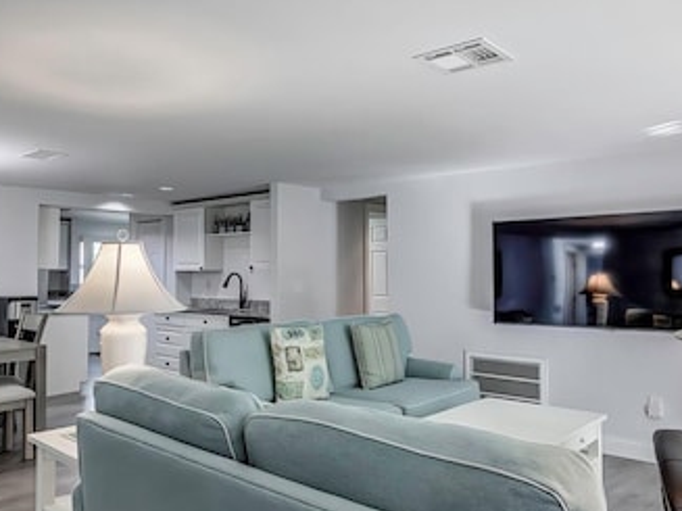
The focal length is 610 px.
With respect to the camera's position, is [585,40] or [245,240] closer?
[585,40]

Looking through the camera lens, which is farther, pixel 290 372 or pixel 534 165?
pixel 534 165

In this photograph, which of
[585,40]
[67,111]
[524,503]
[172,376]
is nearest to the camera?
[524,503]

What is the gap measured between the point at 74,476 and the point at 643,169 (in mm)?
4546

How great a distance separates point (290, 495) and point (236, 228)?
20.2ft

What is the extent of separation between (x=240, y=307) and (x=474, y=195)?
3.10 metres

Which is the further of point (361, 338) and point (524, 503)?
point (361, 338)

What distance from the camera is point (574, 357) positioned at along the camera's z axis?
5075 millimetres

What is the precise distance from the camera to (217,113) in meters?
3.36

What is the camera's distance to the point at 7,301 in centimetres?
569

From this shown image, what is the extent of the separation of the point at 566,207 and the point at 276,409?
420 centimetres

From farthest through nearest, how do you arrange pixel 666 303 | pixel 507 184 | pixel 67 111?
pixel 507 184 > pixel 666 303 > pixel 67 111

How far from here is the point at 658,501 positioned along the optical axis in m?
3.81

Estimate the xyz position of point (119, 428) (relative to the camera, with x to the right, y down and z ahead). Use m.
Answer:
(-0.66, 0.52, 1.77)

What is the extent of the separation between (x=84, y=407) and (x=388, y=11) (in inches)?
194

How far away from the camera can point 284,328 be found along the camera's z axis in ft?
13.2

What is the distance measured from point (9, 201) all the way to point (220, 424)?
5522 mm

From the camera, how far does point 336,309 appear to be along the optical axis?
276 inches

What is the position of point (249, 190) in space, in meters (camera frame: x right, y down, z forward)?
(-1.07, -0.74, 6.83)

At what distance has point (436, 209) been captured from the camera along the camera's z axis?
5821mm

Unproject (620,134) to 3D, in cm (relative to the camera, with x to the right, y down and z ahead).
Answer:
(177, -79, 415)

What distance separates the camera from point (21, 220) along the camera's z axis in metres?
6.07

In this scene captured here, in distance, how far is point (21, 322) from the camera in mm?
4873
